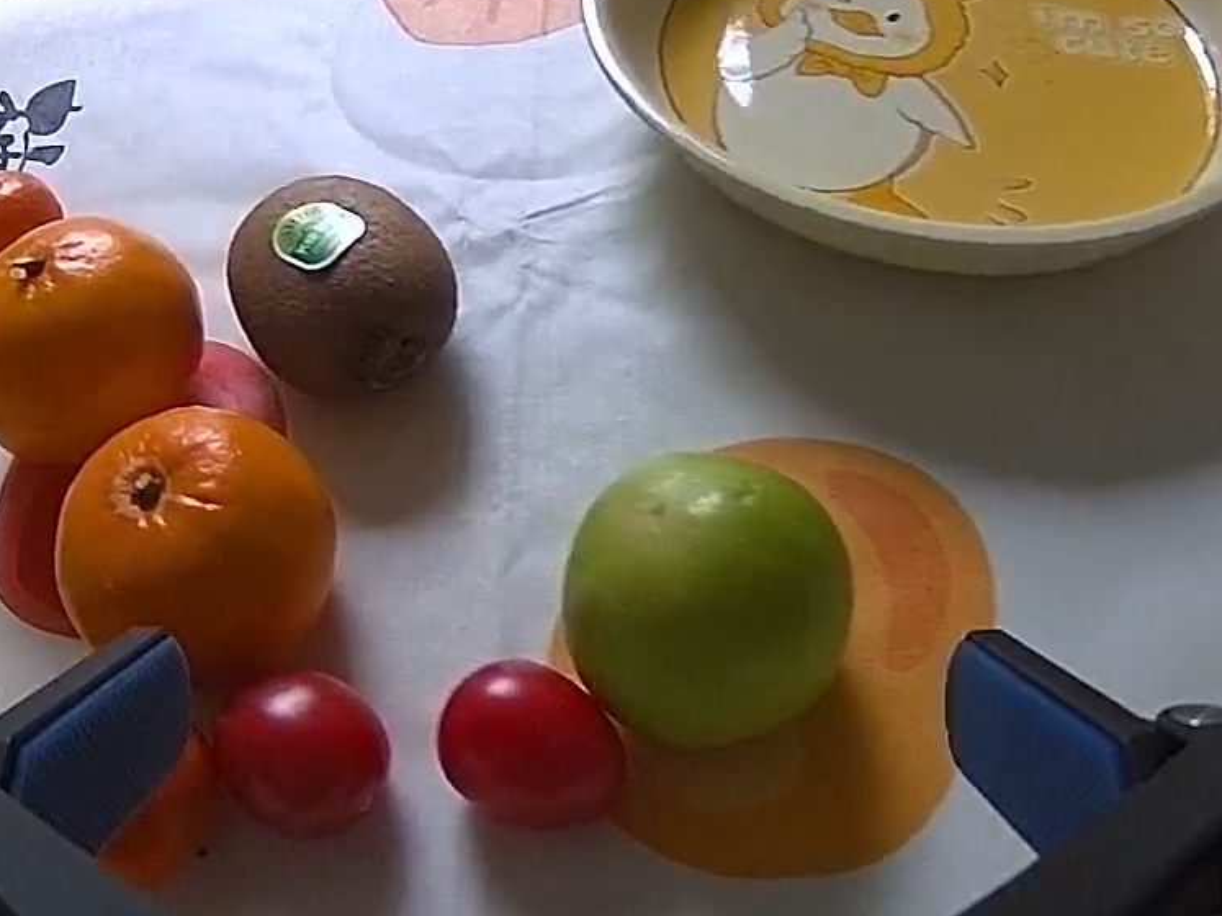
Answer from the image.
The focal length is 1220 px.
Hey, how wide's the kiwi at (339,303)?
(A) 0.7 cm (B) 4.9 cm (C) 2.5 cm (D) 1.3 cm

B

